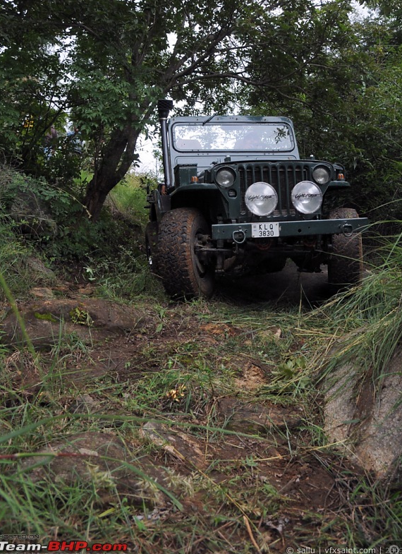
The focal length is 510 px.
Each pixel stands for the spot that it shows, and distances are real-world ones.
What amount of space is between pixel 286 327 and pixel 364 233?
1.91 m

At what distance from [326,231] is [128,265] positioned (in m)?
2.32

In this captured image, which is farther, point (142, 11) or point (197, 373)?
point (142, 11)

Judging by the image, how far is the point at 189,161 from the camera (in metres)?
5.03

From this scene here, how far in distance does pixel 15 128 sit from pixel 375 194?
4020 mm

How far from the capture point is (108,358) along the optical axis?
9.10 feet

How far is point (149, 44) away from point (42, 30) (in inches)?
45.7

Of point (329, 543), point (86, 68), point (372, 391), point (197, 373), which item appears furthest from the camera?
point (86, 68)

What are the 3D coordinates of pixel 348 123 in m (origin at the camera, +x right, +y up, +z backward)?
(1.65, 1.72, -5.76)

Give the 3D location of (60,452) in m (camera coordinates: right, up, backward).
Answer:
(-0.45, -0.56, -1.64)

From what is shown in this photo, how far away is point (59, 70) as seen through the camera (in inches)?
204

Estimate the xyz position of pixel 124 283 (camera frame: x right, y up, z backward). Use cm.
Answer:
(-69, -6, -460)

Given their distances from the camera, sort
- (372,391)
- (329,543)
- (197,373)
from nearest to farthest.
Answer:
(329,543), (372,391), (197,373)

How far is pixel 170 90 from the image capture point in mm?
6395

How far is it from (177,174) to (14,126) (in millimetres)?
1661

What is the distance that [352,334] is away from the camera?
2.50 metres

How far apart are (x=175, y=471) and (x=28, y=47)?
4.40 m

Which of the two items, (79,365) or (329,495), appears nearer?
(329,495)

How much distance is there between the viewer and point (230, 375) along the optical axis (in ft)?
8.56

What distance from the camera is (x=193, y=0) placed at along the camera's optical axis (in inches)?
221

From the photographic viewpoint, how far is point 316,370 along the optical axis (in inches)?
99.6

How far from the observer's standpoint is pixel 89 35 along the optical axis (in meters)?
5.38

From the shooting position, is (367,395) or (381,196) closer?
(367,395)
